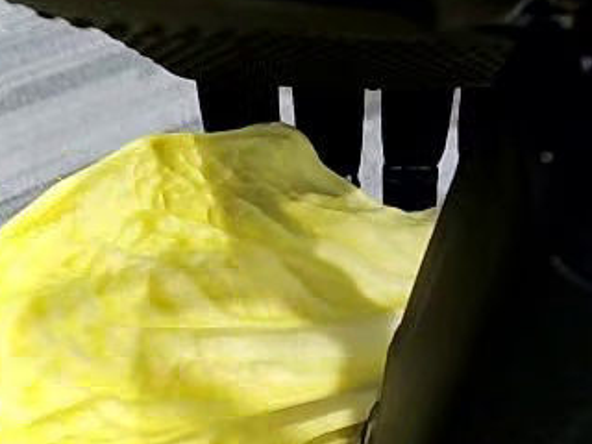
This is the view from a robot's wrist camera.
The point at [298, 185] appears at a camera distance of 12 centimetres.
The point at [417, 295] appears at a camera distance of 7 centimetres.
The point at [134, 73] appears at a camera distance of 81 centimetres.
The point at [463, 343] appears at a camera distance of 6 centimetres.
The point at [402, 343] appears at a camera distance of 8 centimetres.
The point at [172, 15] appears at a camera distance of 6 centimetres.
